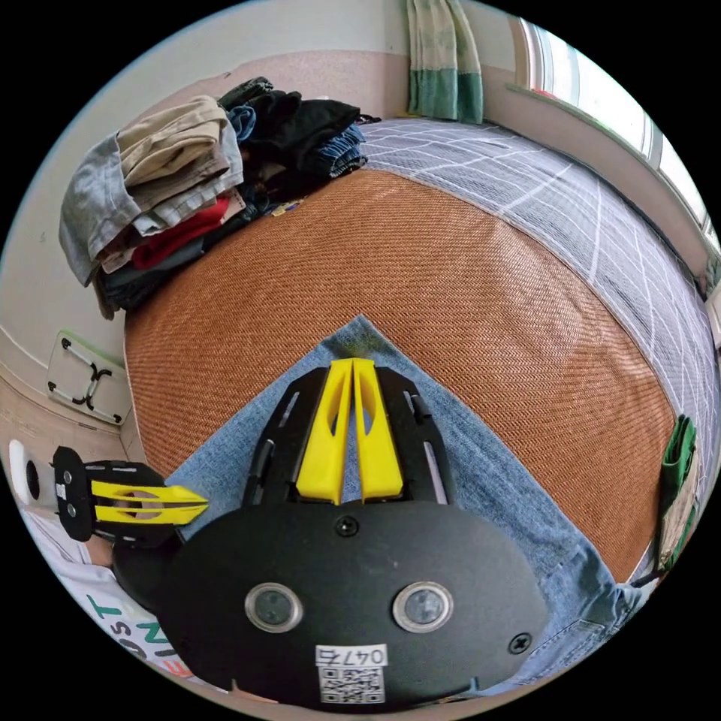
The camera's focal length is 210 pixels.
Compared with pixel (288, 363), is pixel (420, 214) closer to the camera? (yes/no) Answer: no
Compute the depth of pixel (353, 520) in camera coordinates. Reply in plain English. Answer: Around 0.048 m.
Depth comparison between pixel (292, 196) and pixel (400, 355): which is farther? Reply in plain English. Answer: Pixel (292, 196) is deeper.
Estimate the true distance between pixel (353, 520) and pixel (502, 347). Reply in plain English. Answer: It comes to 0.257 m.
